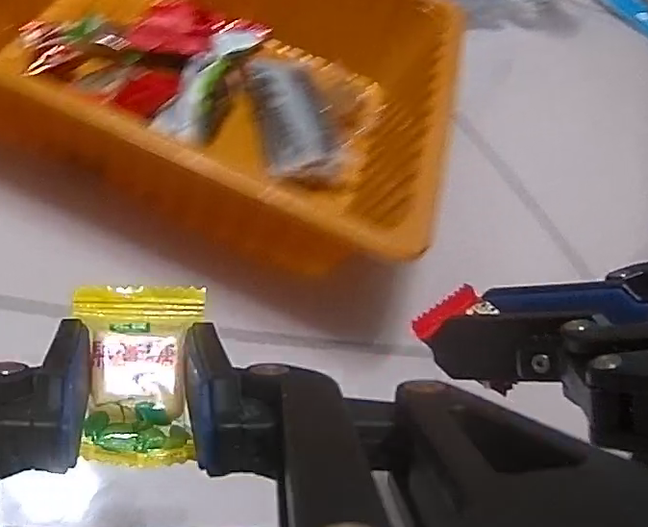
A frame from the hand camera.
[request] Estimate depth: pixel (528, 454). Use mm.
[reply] Close to 88 mm.
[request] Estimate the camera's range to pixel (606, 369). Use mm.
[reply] That's 147 mm.
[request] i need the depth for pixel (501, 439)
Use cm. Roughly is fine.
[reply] Looks like 9 cm.
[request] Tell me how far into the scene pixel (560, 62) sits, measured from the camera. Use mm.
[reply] 565 mm or so.
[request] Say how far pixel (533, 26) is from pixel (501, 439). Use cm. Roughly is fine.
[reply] Approximately 57 cm.
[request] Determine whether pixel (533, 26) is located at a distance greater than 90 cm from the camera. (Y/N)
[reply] N.
